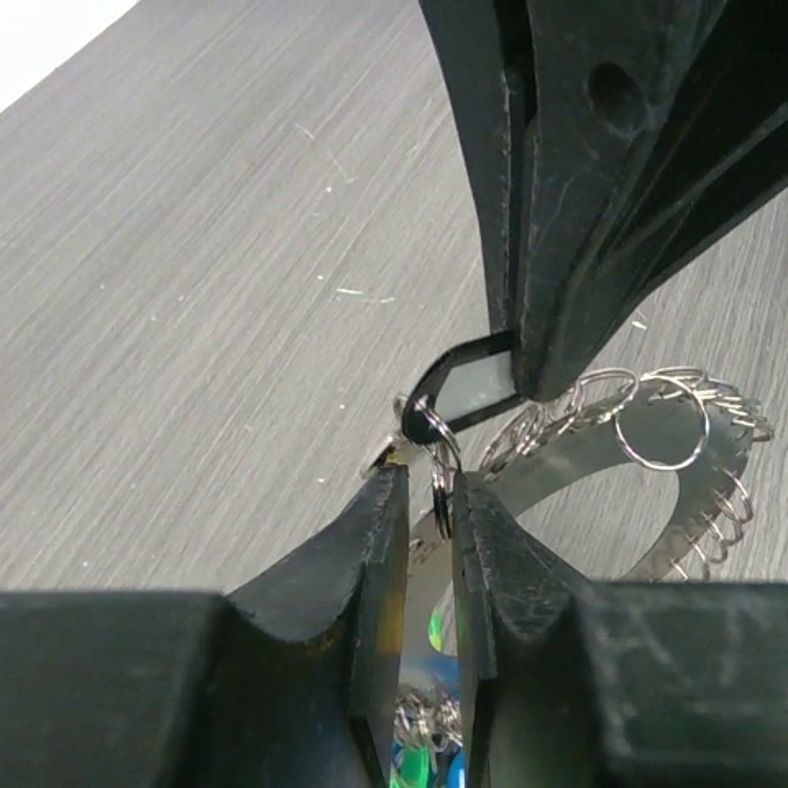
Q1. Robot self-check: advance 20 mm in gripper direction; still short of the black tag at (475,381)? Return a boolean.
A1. False

